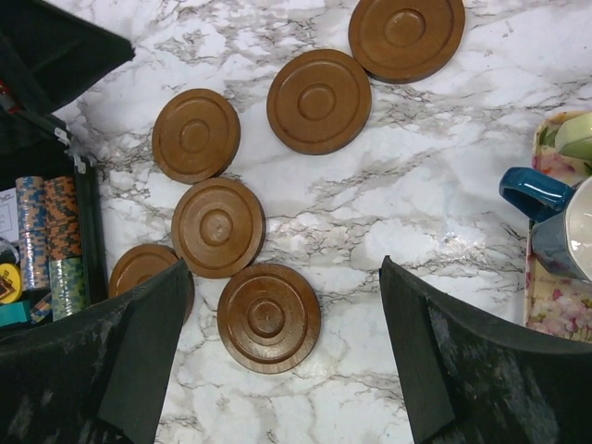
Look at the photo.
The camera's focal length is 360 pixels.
- the floral tray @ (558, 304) fingertip range: 27.4 centimeters
